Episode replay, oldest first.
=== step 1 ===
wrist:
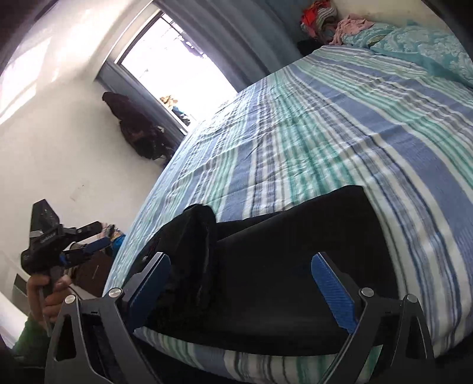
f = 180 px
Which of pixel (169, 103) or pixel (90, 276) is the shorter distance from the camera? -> The nearer one is pixel (90, 276).
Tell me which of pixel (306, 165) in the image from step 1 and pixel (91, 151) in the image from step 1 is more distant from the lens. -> The more distant is pixel (91, 151) in the image from step 1.
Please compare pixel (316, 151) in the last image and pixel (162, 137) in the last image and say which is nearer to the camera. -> It's pixel (316, 151) in the last image.
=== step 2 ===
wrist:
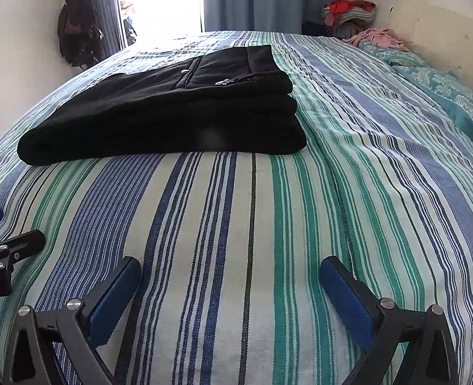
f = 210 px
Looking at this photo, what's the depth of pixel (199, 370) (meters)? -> Looks like 0.06 m.
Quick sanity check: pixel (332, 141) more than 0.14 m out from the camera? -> yep
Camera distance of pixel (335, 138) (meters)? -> The camera is 0.19 m from pixel (335, 138).
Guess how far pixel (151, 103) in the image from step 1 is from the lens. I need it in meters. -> It's about 2.24 m away.
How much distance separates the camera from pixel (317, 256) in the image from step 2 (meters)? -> I'd say 0.10 m.
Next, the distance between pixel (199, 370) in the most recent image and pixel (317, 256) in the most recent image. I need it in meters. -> approx 0.08 m
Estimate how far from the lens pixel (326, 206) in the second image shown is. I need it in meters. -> Looks like 0.12 m.
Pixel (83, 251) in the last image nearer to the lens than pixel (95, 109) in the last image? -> yep
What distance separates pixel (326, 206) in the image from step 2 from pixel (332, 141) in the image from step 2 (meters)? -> 0.09 m
